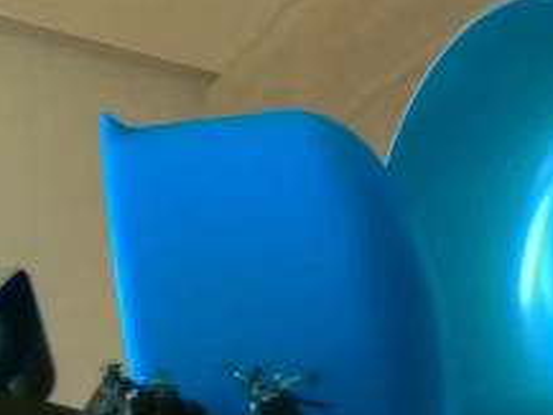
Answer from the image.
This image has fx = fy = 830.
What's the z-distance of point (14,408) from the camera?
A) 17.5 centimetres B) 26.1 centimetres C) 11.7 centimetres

A

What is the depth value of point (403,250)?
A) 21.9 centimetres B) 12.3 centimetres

B

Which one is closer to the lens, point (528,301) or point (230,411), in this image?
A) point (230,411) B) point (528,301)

A

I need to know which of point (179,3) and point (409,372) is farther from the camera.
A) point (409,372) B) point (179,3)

B

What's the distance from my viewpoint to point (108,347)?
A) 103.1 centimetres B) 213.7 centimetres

A

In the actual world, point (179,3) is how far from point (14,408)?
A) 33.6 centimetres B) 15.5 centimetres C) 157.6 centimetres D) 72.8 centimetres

D

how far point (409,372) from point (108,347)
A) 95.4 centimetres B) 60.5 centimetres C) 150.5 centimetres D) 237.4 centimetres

A

